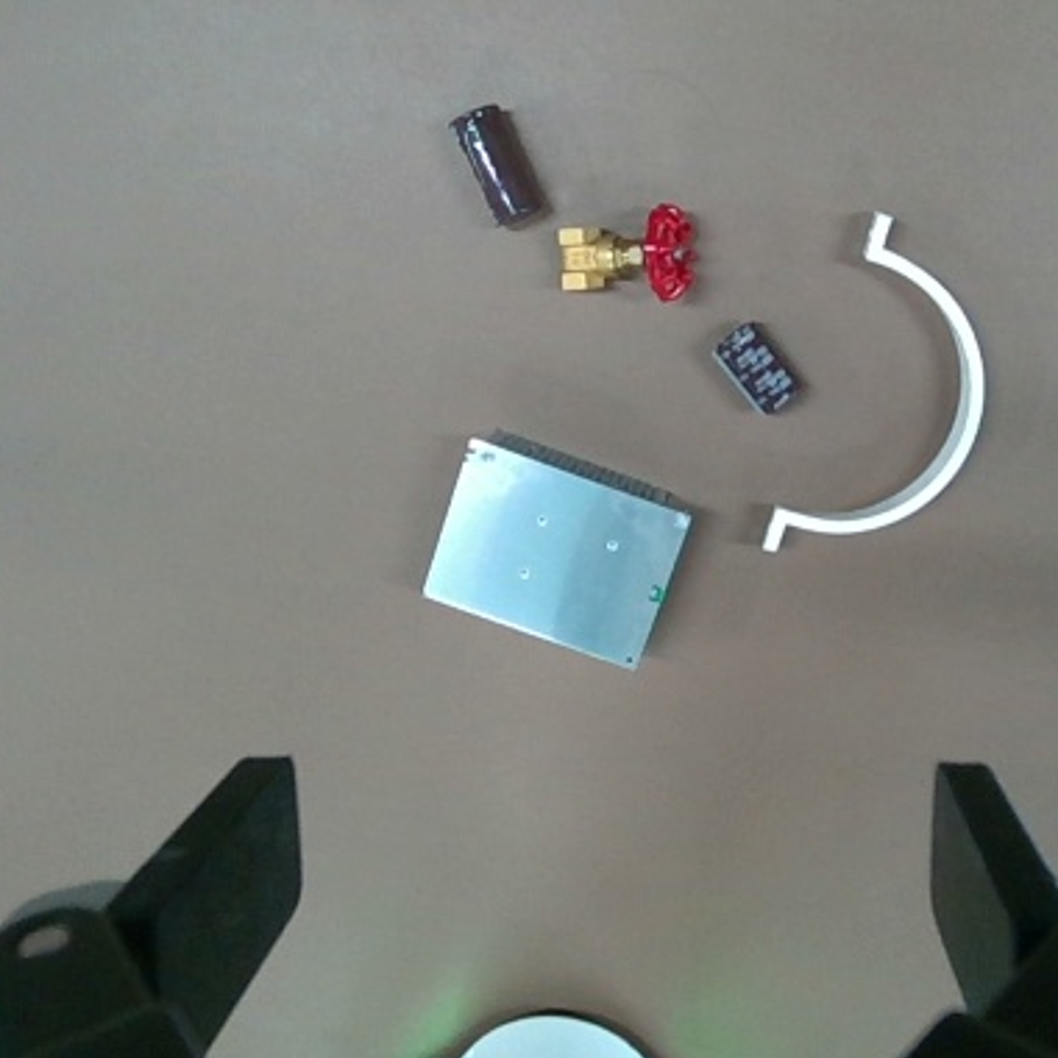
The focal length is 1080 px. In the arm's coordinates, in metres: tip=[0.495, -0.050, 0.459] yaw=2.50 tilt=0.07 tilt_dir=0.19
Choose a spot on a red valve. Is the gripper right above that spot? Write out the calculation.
Red valve: at (669, 254)
Where the gripper would land: (704, 406)
Offset right in the picture ≈ -0.016 m
Offset up in the picture ≈ 0.087 m
Picture right, in the arm's axes = (cos(yaw), sin(yaw)) = (cos(2.50), sin(2.50)) = (-0.801, 0.598)
Picture up, in the arm's axes = (-sin(yaw), cos(yaw)) = (-0.598, -0.801)
Move = offset right * picture right + offset up * picture up = -0.016 * (-0.801, 0.598) + 0.087 * (-0.598, -0.801) = (-0.039, -0.079) m
Goal = tip + move = (0.495, -0.050) + (-0.039, -0.079) = (0.456, -0.129) m
Length of the move = sqrt((-0.039)^2 + (-0.079)^2) = 0.088 m
Lined up (within 0.02 m)? 0.088 >= 0.02, so no
